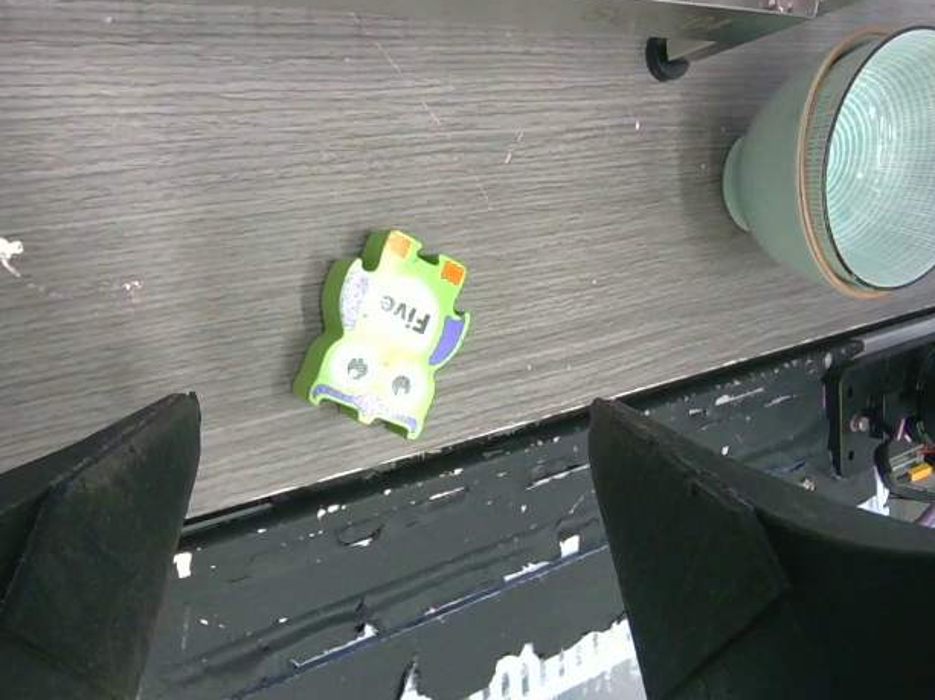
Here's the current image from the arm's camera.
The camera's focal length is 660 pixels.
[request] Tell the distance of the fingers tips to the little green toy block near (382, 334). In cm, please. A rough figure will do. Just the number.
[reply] 9
